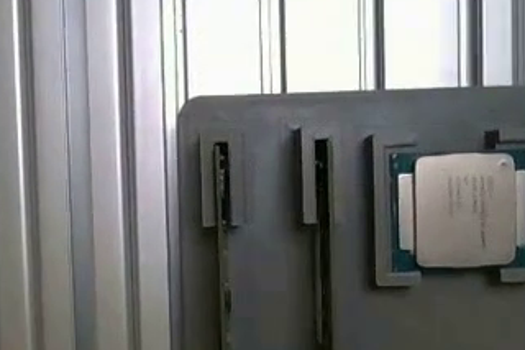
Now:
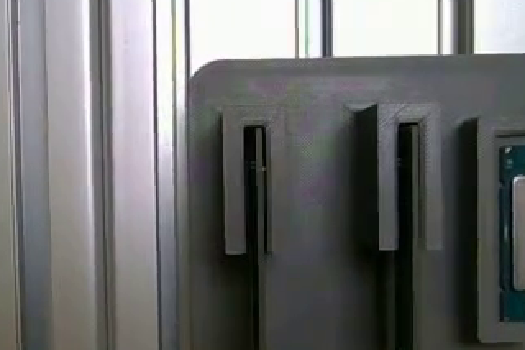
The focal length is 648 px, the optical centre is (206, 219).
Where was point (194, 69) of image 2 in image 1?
[188, 102]
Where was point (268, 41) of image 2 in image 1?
[243, 81]
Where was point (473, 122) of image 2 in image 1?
[370, 137]
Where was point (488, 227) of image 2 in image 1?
[382, 208]
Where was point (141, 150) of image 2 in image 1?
[153, 157]
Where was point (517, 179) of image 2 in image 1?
[401, 176]
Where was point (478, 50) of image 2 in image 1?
[383, 85]
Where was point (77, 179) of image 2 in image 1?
[110, 178]
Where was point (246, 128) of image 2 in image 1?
[215, 144]
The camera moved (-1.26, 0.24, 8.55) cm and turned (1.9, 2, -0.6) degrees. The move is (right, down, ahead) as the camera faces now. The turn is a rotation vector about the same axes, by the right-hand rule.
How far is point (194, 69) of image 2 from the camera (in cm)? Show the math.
Match in image 1: (188, 102)
Lens distortion: small
With the camera's turn undone = (188, 102) rotated by (-1.9, -2, 0.6) degrees = (167, 124)
Shift in y = 124 - 69 = 55 px
Pixels from centre = 124 - 219 = -95 px
Depth = (focal length * move down - pixels from centre * move ahead) / shift = (648 * 0.24 - (-95) * 8.55) / 55 = (155.52 - (-812.25)) / 55 = 967.77 / 55 = 17.6 cm
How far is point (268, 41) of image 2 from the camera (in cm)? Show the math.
Match in image 1: (243, 81)
Lens distortion: small
With the camera's turn undone = (243, 81) rotated by (-1.9, -2, 0.6) degrees = (221, 104)
Shift in y = 104 - 41 = 63 px
Pixels from centre = 104 - 219 = -115 px
Depth = (focal length * move down - pixels from centre * move ahead) / shift = (648 * 0.24 - (-115) * 8.55) / 63 = (155.52 - (-983.25)) / 63 = 1138.77 / 63 = 18.1 cm
